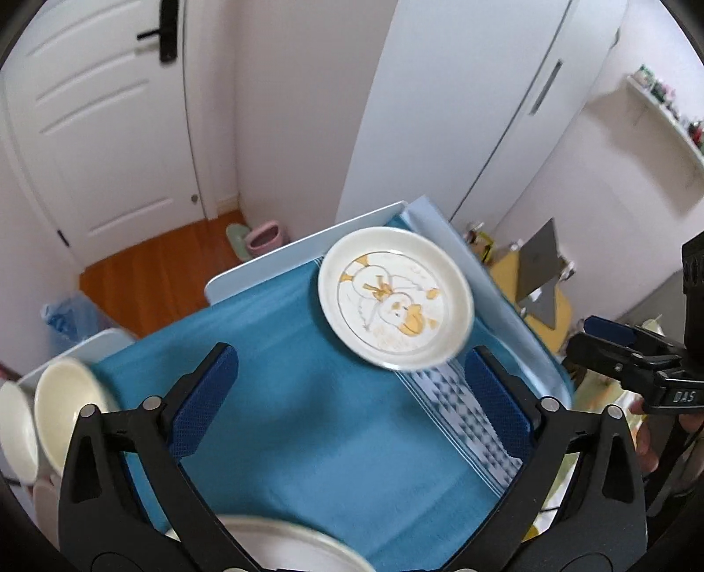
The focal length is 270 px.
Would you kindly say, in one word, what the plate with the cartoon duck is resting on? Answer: Tablecloth
between the blue-clothed tabletop seen at x=308, y=418 and the duck-patterned plate seen at x=396, y=299 which is further from camera Answer: the duck-patterned plate
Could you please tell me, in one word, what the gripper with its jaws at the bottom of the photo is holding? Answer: Nothing
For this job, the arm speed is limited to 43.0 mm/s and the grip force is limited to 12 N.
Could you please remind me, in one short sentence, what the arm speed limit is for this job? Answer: The arm speed limit is 43.0 mm/s.
How far are point x=469, y=371 and the blue-clothed tabletop seen at x=308, y=418 from each other? Answer: 16.0 cm
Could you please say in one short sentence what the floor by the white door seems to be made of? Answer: The floor seems to be made of wood.
